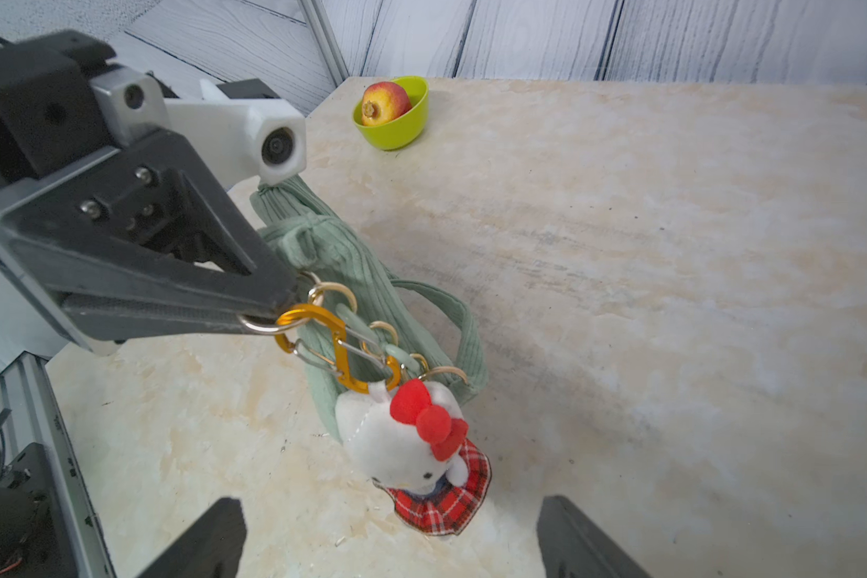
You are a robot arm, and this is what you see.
Best lateral move for the gripper to line up with the sage-green bag @ [313, 241]: left.
Considering only the image's vertical axis, the way the bowl @ [390, 136] lies from the sage-green bag @ [313, 241] is up.
toward the bowl @ [390, 136], the camera-relative depth direction for the sage-green bag @ [313, 241]: farther
